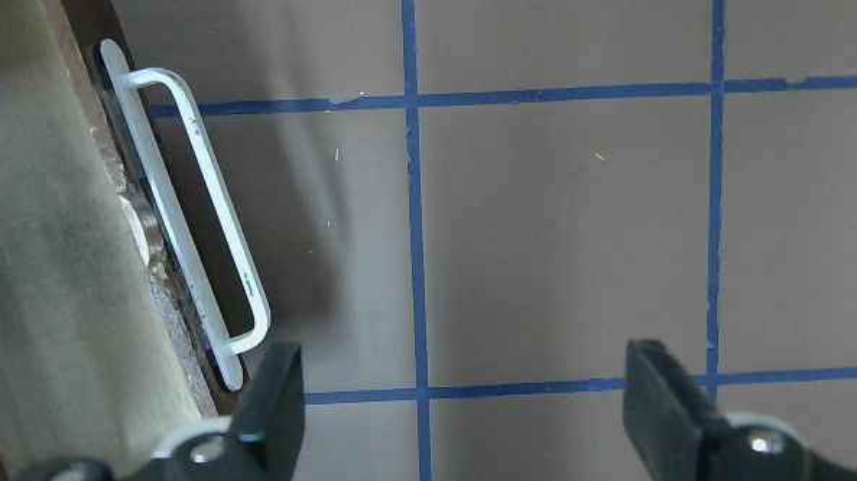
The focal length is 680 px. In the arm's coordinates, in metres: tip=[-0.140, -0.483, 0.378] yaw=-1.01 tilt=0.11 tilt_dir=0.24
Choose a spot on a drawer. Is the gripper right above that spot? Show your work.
Drawer: pixel (75, 347)
Spot straight below the gripper: (425, 206)
Error right in the picture ~ -0.219 m
Error up in the picture ~ -0.070 m
Picture right, in the arm's axes = (cos(yaw), sin(yaw)) = (cos(-1.01), sin(-1.01)) = (0.532, -0.847)
Picture up, in the arm's axes = (-sin(yaw), cos(yaw)) = (0.847, 0.532)
Move = error right * picture right + error up * picture up = -0.219 * (0.532, -0.847) + (-0.070) * (0.847, 0.532) = (-0.176, 0.148) m
Goal = tip + move = (-0.140, -0.483) + (-0.176, 0.148) = (-0.316, -0.335) m
Length of the move = sqrt((-0.176)**2 + 0.148**2) = 0.230 m
Lined up (within 0.02 m)? 0.230 >= 0.02, so no
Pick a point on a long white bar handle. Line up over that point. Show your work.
Long white bar handle: pixel (126, 83)
Spot straight below the gripper: (425, 206)
Error right in the picture ~ -0.164 m
Error up in the picture ~ 0.085 m
Picture right, in the arm's axes = (cos(yaw), sin(yaw)) = (cos(-1.01), sin(-1.01)) = (0.532, -0.847)
Picture up, in the arm's axes = (-sin(yaw), cos(yaw)) = (0.847, 0.532)
Move = error right * picture right + error up * picture up = -0.164 * (0.532, -0.847) + 0.085 * (0.847, 0.532) = (-0.015, 0.184) m
Goal = tip + move = (-0.140, -0.483) + (-0.015, 0.184) = (-0.155, -0.299) m
Length of the move = sqrt((-0.015)**2 + 0.184**2) = 0.185 m
Lined up already (within 0.02 m)? 0.185 >= 0.02, so no
